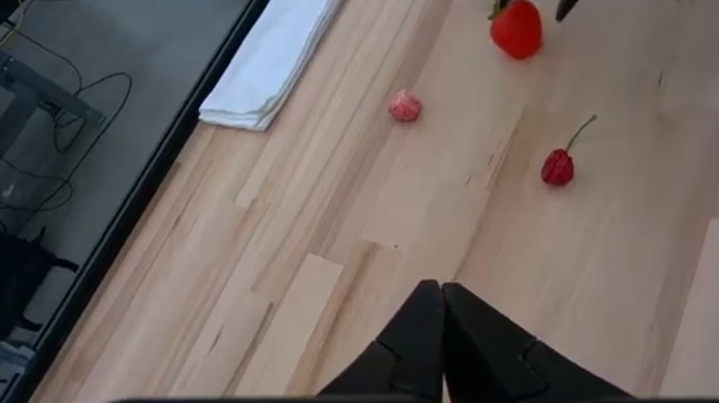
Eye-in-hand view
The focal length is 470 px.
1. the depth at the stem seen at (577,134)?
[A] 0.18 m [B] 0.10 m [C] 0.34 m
C
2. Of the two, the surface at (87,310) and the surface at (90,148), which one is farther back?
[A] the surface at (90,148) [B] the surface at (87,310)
A
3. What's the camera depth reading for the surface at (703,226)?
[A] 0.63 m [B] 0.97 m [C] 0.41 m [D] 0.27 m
D
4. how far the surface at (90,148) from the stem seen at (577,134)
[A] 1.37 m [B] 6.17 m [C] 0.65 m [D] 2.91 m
D
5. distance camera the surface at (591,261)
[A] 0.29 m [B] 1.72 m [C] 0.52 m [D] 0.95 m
A
